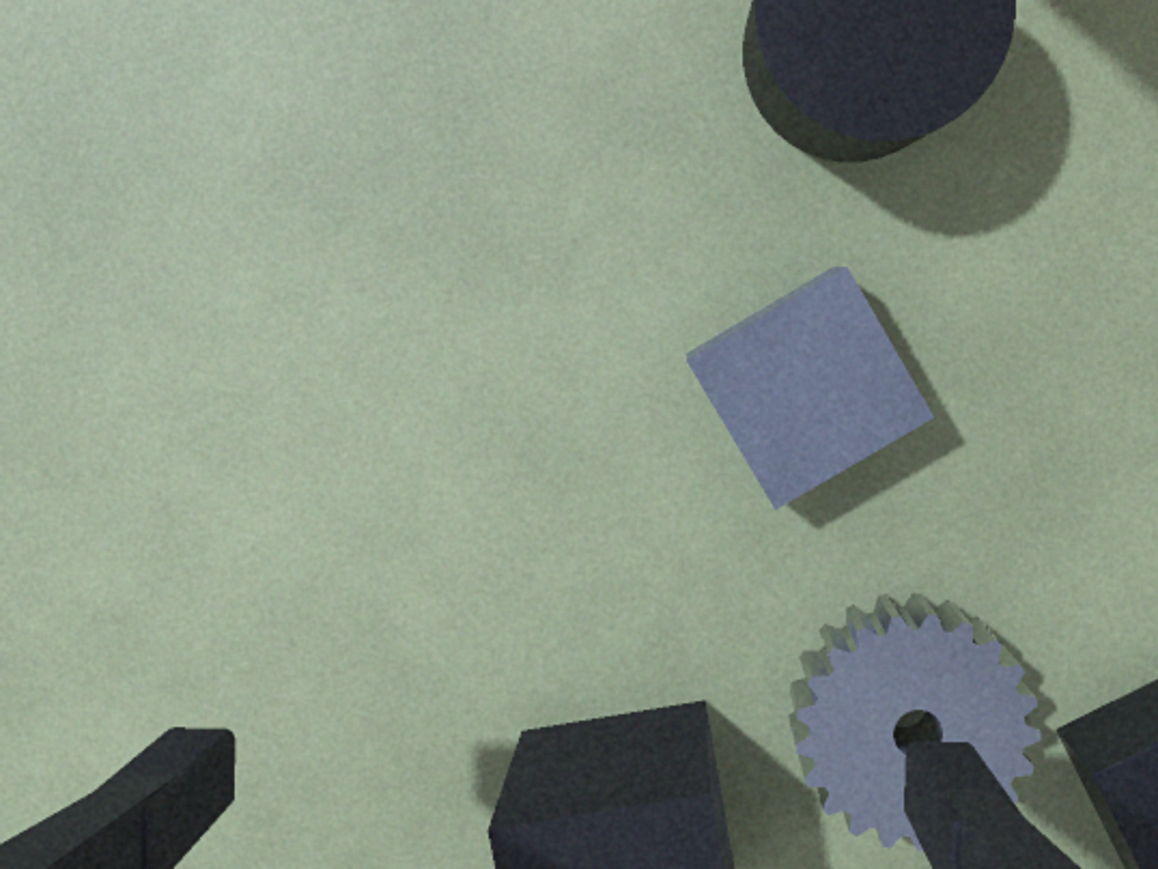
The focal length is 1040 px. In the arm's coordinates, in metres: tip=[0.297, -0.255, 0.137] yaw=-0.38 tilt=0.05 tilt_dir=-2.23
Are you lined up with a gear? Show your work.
Gear: pixel (892, 682)
Going straight down, the gripper lands at: (602, 632)
Gap right in the picture ≈ 0.049 m
Gap up in the picture ≈ -0.003 m
Picture right, in the arm's axes = (cos(yaw), sin(yaw)) = (cos(-0.38), sin(-0.38)) = (0.929, -0.371)
Picture up, in the arm's axes = (-sin(yaw), cos(yaw)) = (0.371, 0.929)
Move = gap right × picture right + gap up × picture up = 0.049 × (0.929, -0.371) + (-0.003) × (0.371, 0.929) = (0.044, -0.021) m
New position = tip + move = (0.297, -0.255) + (0.044, -0.021) = (0.341, -0.276) m
Length of the move = √(0.044² + (-0.021)²) = 0.049 m
Lined up (within 0.02 m)? 0.049 ≥ 0.02, so no
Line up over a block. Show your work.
Block: pixel (614, 799)
Going straight down, the gripper lands at: (602, 632)
Gap right in the picture ≈ 0.005 m
Gap up in the picture ≈ -0.014 m
Picture right, in the arm's axes = (cos(yaw), sin(yaw)) = (cos(-0.38), sin(-0.38)) = (0.929, -0.371)
Picture up, in the arm's axes = (-sin(yaw), cos(yaw)) = (0.371, 0.929)
Move = gap right × picture right + gap up × picture up = 0.005 × (0.929, -0.371) + (-0.014) × (0.371, 0.929) = (-0.001, -0.015) m
New position = tip + move = (0.297, -0.255) + (-0.001, -0.015) = (0.296, -0.270) m
Length of the move = √((-0.001)² + (-0.015)²) = 0.015 m
Lined up before moving (within 0.02 m)? 0.015 < 0.02, so yes
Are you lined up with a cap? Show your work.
Cap: pixel (877, 18)
Going straight down, the gripper lands at: (602, 632)
Gap right in the picture ≈ 0.038 m
Gap up in the picture ≈ 0.098 m
Picture right, in the arm's axes = (cos(yaw), sin(yaw)) = (cos(-0.38), sin(-0.38)) = (0.929, -0.371)
Picture up, in the arm's axes = (-sin(yaw), cos(yaw)) = (0.371, 0.929)
Move = gap right × picture right + gap up × picture up = 0.038 × (0.929, -0.371) + 0.098 × (0.371, 0.929) = (0.072, 0.077) m
New position = tip + move = (0.297, -0.255) + (0.072, 0.077) = (0.369, -0.178) m
Length of the move = √(0.072² + 0.077²) = 0.105 m
Lined up (within 0.02 m)? 0.105 ≥ 0.02, so no
